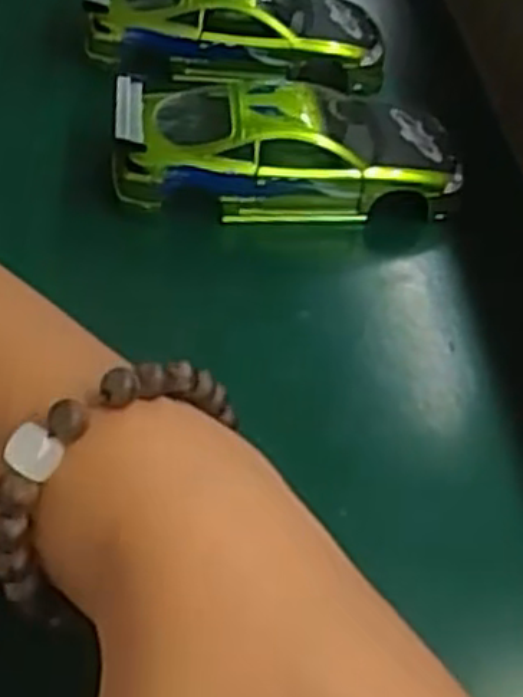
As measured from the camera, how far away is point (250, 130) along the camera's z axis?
1.084ft

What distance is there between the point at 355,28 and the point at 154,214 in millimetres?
137

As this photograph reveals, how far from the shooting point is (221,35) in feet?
1.29

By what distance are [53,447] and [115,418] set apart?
14 mm

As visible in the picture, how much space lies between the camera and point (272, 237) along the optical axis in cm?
35.6

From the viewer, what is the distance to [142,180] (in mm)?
333

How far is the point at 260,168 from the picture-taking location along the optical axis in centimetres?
33.2

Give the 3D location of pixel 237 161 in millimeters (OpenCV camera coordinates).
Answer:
(-8, -66, 333)

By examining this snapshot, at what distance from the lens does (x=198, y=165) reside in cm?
33.1

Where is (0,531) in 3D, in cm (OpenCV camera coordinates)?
(-4.9, 3.4, 18.4)

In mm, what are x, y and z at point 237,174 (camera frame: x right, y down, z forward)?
(-8, -61, 333)

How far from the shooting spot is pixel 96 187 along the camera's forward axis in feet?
1.17

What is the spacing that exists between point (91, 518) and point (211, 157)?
0.18m

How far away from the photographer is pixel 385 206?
0.35 metres

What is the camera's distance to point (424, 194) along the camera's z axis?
1.134ft
